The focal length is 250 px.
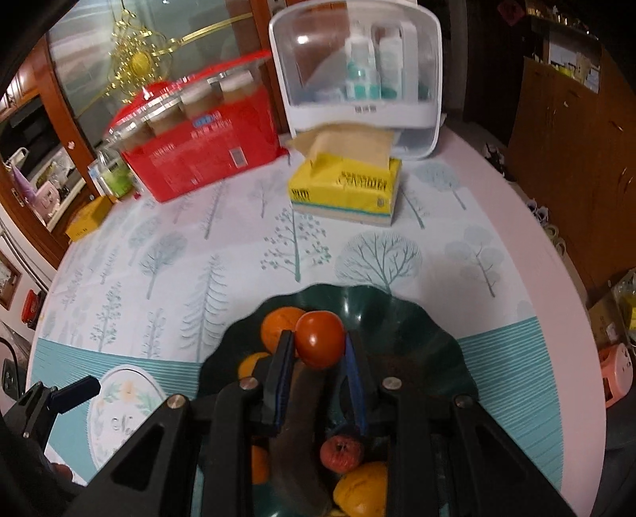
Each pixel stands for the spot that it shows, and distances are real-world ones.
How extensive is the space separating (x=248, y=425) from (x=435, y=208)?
328 millimetres

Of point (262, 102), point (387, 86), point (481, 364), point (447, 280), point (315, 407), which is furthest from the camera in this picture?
point (262, 102)

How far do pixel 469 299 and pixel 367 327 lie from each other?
117 millimetres

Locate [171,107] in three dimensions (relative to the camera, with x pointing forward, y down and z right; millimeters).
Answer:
(276, -275, -243)

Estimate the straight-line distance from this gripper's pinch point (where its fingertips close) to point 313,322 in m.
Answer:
0.019

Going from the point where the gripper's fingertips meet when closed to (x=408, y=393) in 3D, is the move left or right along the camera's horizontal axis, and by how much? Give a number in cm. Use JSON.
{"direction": "right", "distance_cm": 2.9}

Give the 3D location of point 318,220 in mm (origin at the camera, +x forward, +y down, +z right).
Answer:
(313, -69, 0)

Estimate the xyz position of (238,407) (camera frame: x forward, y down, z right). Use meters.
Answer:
(0.064, 0.042, -0.025)

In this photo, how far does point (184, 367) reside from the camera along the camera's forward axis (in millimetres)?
222

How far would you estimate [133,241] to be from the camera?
1.214 ft

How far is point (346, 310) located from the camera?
216 millimetres

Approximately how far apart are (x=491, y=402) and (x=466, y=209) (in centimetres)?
25.3

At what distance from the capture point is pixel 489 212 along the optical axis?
283 mm

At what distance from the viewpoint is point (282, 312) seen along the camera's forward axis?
0.634ft

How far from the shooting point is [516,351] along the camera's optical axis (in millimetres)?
177

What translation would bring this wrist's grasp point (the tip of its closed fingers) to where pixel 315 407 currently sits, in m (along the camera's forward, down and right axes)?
(0.029, 0.061, -0.004)

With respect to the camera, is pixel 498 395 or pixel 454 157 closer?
pixel 498 395

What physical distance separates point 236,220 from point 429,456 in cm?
35.6

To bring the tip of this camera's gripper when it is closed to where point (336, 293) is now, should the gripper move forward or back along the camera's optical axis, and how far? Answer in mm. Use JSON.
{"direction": "forward", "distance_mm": 92}

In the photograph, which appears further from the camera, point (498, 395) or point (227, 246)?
point (227, 246)

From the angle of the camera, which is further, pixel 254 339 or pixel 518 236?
pixel 518 236

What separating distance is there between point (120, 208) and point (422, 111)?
727 millimetres

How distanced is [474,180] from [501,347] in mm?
282

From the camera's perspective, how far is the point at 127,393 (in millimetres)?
205

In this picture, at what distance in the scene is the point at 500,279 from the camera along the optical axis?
22.5cm

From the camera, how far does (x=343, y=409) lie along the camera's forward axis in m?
0.174

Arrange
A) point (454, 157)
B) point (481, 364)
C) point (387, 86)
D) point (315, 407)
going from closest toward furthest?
point (315, 407)
point (481, 364)
point (387, 86)
point (454, 157)
